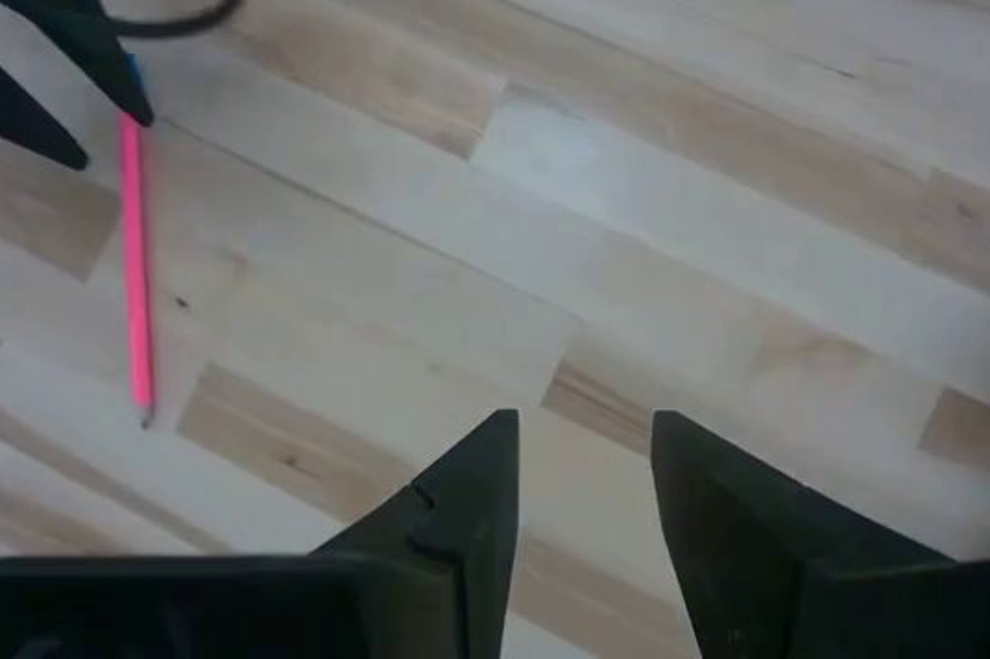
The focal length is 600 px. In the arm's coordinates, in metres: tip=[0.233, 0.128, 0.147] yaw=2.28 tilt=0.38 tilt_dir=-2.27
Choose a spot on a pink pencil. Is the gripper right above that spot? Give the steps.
Pink pencil: pixel (132, 144)
Where the gripper would land: (576, 375)
Error right in the picture ≈ -0.219 m
Error up in the picture ≈ 0.113 m
Picture right, in the arm's axes = (cos(yaw), sin(yaw)) = (cos(2.28), sin(2.28)) = (-0.651, 0.759)
Picture up, in the arm's axes = (-sin(yaw), cos(yaw)) = (-0.759, -0.651)
Move = error right × picture right + error up × picture up = -0.219 × (-0.651, 0.759) + 0.113 × (-0.759, -0.651) = (0.057, -0.240) m
Goal = tip + move = (0.233, 0.128) + (0.057, -0.240) = (0.290, -0.112) m
Length of the move = √(0.057² + (-0.240)²) = 0.247 m
Lined up (within 0.02 m)? 0.247 ≥ 0.02, so no
